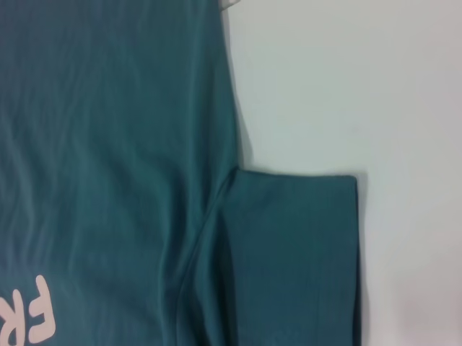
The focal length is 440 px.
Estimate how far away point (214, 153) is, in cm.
30.0
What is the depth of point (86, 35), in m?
0.414
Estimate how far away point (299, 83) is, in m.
0.287
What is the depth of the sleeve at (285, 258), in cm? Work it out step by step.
Real size ≈ 10.3 cm
Edge pixels: (193, 258), (357, 258)
Apparent size = 357 − 193 = 164 px
Depth = focal length × real size / apparent size = 440 × 10.3 / 164 = 27.6 cm
